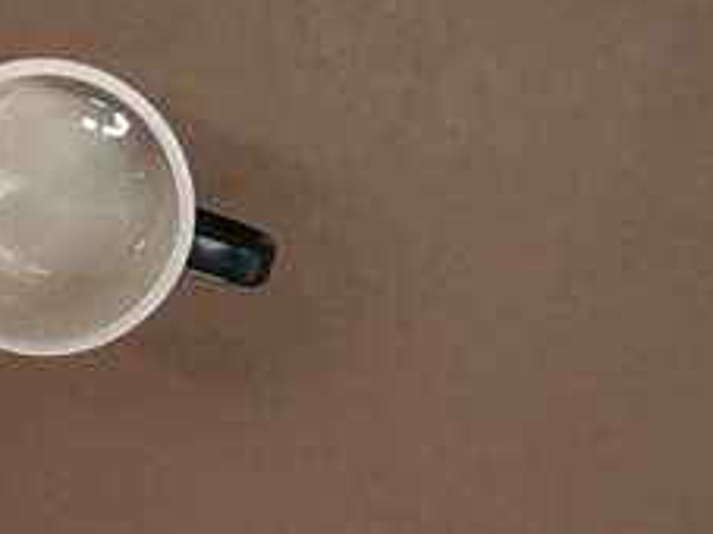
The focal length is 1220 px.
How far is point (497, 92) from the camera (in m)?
0.47
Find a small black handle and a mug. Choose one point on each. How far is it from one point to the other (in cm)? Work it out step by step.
Small black handle: pixel (234, 249), depth ~ 40.2 cm
Mug: pixel (51, 227), depth ~ 46.3 cm
Difference across the image ~ 6.8 cm
Depth difference = 46.3 - 40.2 = 6.1 cm
Distance = sqrt(difference across the image**2 + depth difference**2) = sqrt(6.8**2 + 6.1**2) = 9.1 cm
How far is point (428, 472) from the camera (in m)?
0.48
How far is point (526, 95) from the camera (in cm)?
46.5
